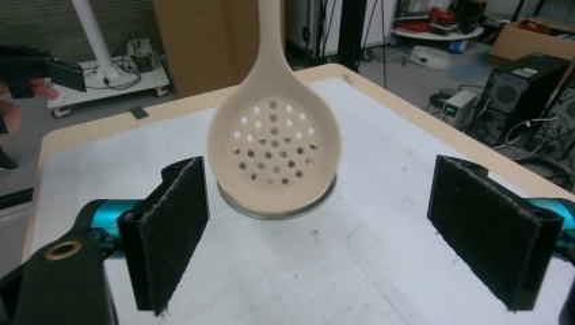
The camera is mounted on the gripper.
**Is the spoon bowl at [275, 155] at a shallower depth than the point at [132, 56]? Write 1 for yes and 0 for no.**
1

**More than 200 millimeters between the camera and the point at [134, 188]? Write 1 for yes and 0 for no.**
1

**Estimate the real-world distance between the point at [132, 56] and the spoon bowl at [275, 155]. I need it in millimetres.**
2201

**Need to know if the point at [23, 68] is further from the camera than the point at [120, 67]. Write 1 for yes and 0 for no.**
0

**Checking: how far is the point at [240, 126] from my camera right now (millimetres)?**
231

